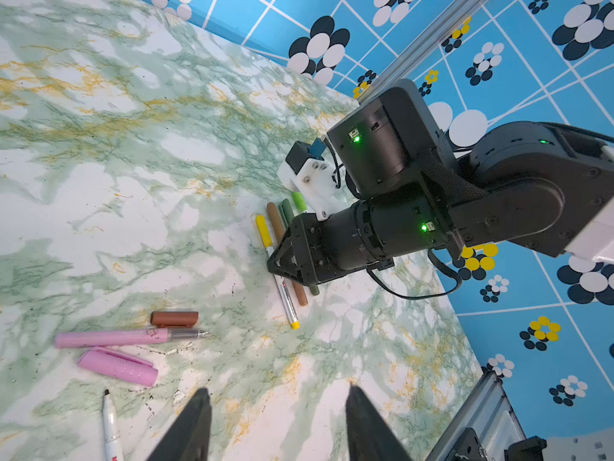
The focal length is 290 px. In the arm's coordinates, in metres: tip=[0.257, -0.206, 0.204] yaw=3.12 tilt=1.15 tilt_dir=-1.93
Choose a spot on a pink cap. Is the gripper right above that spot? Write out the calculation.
Pink cap: pixel (119, 366)
Going straight down, the gripper lands at: (127, 422)
Offset right in the picture ≈ -0.019 m
Offset up in the picture ≈ 0.035 m
Picture right, in the arm's axes = (cos(yaw), sin(yaw)) = (cos(3.12), sin(3.12)) = (-1.000, 0.022)
Picture up, in the arm's axes = (-sin(yaw), cos(yaw)) = (-0.022, -1.000)
Move = offset right × picture right + offset up × picture up = -0.019 × (-1.000, 0.022) + 0.035 × (-0.022, -1.000) = (0.018, -0.035) m
Target = tip + move = (0.257, -0.206) + (0.018, -0.035) = (0.275, -0.241) m
Distance to move = √(0.018² + (-0.035)²) = 0.039 m
Lined up (within 0.02 m)? 0.039 ≥ 0.02, so no
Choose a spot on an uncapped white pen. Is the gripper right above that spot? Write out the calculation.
Uncapped white pen: pixel (111, 442)
Going straight down, the gripper lands at: (127, 422)
Offset right in the picture ≈ -0.010 m
Offset up in the picture ≈ -0.012 m
Picture right, in the arm's axes = (cos(yaw), sin(yaw)) = (cos(3.12), sin(3.12)) = (-1.000, 0.022)
Picture up, in the arm's axes = (-sin(yaw), cos(yaw)) = (-0.022, -1.000)
Move = offset right × picture right + offset up × picture up = -0.010 × (-1.000, 0.022) + (-0.012) × (-0.022, -1.000) = (0.010, 0.012) m
Target = tip + move = (0.257, -0.206) + (0.010, 0.012) = (0.267, -0.194) m
Distance to move = √(0.010² + 0.012²) = 0.016 m
Lined up (within 0.02 m)? 0.016 < 0.02, so yes
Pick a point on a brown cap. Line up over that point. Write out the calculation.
Brown cap: pixel (173, 319)
Going straight down, the gripper lands at: (127, 422)
Offset right in the picture ≈ 0.016 m
Offset up in the picture ≈ 0.075 m
Picture right, in the arm's axes = (cos(yaw), sin(yaw)) = (cos(3.12), sin(3.12)) = (-1.000, 0.022)
Picture up, in the arm's axes = (-sin(yaw), cos(yaw)) = (-0.022, -1.000)
Move = offset right × picture right + offset up × picture up = 0.016 × (-1.000, 0.022) + 0.075 × (-0.022, -1.000) = (-0.018, -0.075) m
Target = tip + move = (0.257, -0.206) + (-0.018, -0.075) = (0.239, -0.281) m
Distance to move = √((-0.018)² + (-0.075)²) = 0.077 m
Lined up before the move (within 0.02 m)? 0.077 ≥ 0.02, so no
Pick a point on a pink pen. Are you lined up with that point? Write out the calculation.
Pink pen: pixel (111, 338)
Going straight down, the gripper lands at: (127, 422)
Offset right in the picture ≈ -0.029 m
Offset up in the picture ≈ 0.053 m
Picture right, in the arm's axes = (cos(yaw), sin(yaw)) = (cos(3.12), sin(3.12)) = (-1.000, 0.022)
Picture up, in the arm's axes = (-sin(yaw), cos(yaw)) = (-0.022, -1.000)
Move = offset right × picture right + offset up × picture up = -0.029 × (-1.000, 0.022) + 0.053 × (-0.022, -1.000) = (0.028, -0.054) m
Target = tip + move = (0.257, -0.206) + (0.028, -0.054) = (0.285, -0.260) m
Distance to move = √(0.028² + (-0.054)²) = 0.061 m
Lined up (within 0.02 m)? 0.061 ≥ 0.02, so no
